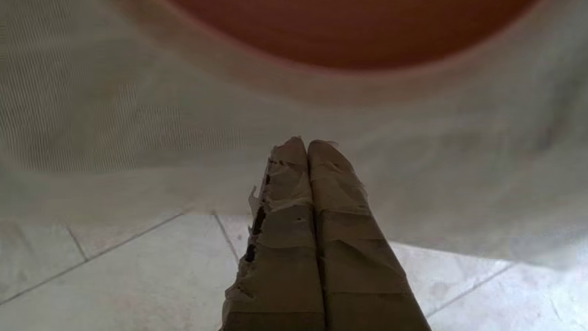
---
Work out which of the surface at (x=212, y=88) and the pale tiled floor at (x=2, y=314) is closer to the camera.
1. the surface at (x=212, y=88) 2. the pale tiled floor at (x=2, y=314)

1

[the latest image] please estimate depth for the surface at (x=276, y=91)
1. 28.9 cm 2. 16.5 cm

2

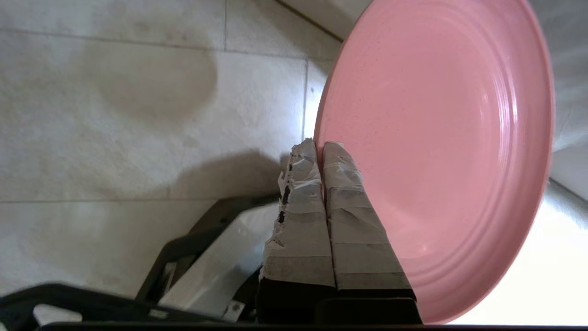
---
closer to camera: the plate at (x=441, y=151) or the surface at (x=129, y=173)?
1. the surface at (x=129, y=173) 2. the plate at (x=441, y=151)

2

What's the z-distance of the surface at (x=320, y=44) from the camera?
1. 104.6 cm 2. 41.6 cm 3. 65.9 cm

3

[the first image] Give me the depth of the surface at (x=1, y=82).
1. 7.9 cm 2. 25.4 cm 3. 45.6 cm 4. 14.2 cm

4

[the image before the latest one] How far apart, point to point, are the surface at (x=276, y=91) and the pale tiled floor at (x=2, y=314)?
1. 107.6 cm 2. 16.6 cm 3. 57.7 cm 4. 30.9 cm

3

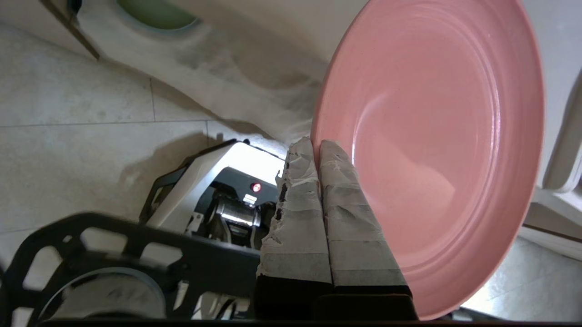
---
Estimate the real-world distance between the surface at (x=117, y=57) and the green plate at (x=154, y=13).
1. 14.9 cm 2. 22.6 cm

2

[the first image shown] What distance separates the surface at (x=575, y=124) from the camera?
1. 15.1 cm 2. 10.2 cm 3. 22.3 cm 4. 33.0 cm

3

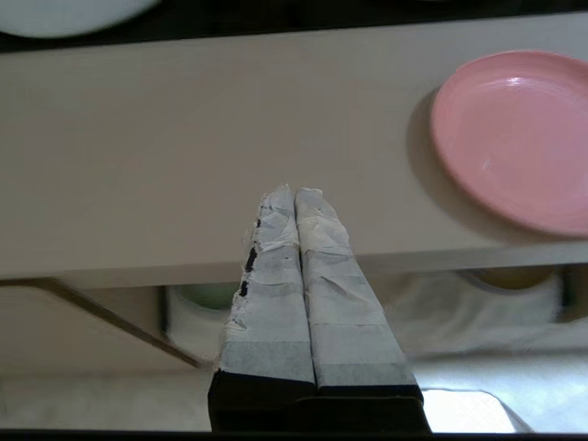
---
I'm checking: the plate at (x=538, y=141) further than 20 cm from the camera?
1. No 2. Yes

2

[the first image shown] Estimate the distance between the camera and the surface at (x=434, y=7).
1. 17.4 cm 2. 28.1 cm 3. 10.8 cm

1

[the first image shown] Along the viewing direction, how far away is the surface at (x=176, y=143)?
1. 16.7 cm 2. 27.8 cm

1

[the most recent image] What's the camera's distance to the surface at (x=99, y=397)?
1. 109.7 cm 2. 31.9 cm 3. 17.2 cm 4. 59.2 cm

1

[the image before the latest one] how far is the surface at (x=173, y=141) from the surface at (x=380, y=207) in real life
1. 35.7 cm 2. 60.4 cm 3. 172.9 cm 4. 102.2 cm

4

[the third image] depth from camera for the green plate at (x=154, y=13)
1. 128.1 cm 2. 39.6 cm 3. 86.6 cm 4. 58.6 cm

4

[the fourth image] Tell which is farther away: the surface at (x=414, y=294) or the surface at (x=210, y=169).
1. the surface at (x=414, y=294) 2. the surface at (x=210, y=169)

1

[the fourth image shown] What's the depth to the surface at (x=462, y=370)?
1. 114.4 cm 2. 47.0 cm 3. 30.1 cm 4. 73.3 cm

1

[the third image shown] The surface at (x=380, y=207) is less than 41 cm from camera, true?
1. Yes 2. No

1

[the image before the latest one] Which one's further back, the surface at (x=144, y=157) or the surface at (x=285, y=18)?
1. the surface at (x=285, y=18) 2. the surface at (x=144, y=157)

2

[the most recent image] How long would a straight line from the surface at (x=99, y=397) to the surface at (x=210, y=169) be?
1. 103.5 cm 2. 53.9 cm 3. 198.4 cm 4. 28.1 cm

1

